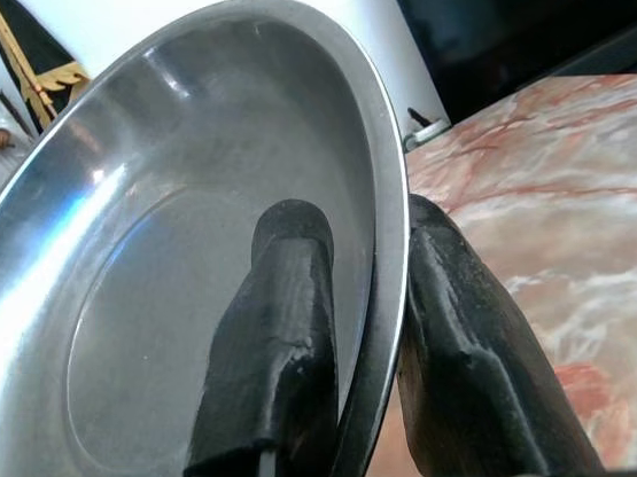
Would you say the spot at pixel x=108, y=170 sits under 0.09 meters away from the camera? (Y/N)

N.

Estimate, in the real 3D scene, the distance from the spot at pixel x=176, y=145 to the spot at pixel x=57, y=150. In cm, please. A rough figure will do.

5

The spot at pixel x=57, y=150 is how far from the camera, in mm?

191

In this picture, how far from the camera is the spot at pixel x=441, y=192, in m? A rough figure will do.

0.57

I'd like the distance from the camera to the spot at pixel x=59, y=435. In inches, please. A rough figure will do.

6

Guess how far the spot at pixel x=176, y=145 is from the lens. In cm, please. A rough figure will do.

18

